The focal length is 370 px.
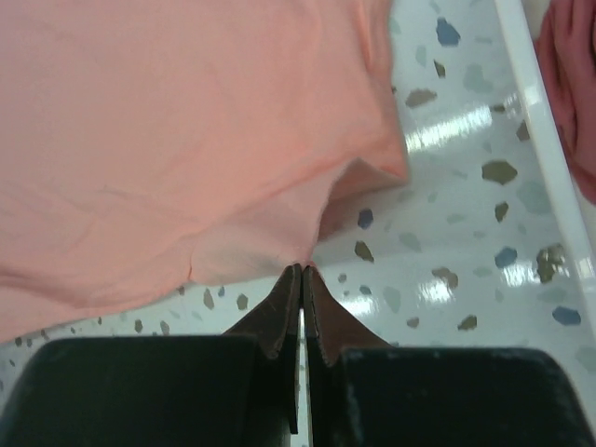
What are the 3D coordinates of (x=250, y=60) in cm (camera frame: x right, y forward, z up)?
(-4.6, 30.6, 14.2)

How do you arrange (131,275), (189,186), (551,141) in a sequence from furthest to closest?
(131,275)
(189,186)
(551,141)

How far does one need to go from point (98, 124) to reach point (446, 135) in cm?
35.1

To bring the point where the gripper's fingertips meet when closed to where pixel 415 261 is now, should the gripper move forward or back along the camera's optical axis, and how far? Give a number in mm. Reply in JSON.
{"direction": "forward", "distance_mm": 121}

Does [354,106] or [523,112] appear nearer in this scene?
[523,112]

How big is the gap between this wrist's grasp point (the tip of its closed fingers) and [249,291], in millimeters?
196

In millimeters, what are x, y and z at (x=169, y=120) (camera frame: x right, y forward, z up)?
(-129, 348, 104)

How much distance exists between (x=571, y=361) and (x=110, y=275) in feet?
1.42

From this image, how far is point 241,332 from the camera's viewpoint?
8.0 centimetres

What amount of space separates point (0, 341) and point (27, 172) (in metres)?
0.26

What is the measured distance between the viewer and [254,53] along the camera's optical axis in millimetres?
303

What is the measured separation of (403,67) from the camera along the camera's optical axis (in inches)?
10.12

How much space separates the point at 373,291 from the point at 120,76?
0.33 meters

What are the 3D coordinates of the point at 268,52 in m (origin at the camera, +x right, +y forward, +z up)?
(-0.030, 0.298, 0.144)

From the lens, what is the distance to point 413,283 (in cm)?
27.3

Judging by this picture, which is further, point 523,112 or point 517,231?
point 517,231

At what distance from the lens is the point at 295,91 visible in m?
0.29

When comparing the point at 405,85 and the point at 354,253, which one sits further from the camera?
the point at 354,253

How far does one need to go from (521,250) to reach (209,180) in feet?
0.85

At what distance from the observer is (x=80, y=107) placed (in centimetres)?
39.7

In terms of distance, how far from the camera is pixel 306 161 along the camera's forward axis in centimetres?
29.6

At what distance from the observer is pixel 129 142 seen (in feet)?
1.23

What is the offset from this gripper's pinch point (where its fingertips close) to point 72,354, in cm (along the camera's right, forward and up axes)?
(-2.0, -11.7, 0.7)

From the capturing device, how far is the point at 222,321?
0.35m

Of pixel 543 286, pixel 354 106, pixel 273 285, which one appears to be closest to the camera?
pixel 543 286

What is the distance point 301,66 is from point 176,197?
17.1 cm

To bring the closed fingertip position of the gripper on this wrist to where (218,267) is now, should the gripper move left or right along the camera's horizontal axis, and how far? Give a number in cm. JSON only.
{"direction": "left", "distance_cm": 7.8}
